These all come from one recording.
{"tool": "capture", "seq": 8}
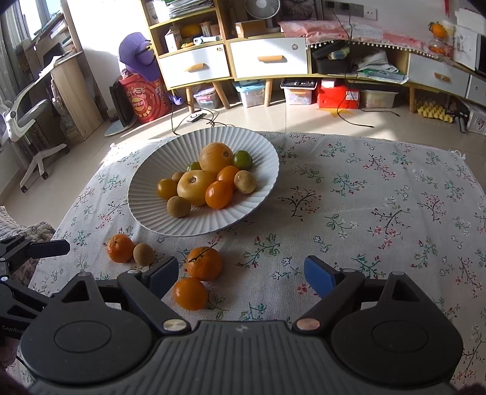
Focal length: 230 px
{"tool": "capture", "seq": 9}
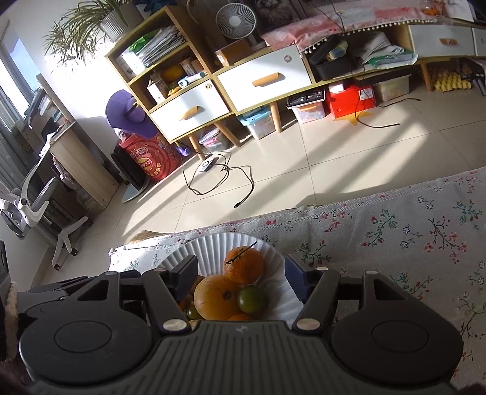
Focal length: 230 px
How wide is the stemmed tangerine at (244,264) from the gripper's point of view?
around 0.038 m
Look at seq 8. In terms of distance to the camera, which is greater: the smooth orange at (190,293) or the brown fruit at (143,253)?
the brown fruit
